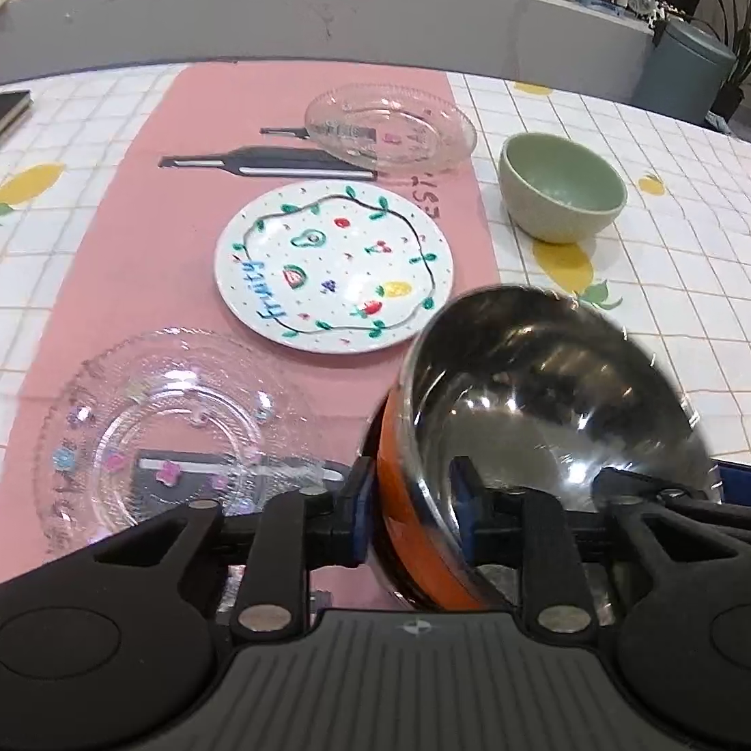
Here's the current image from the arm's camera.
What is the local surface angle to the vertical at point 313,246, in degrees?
88

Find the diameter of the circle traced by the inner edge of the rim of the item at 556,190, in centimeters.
9.2

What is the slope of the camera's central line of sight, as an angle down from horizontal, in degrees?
57

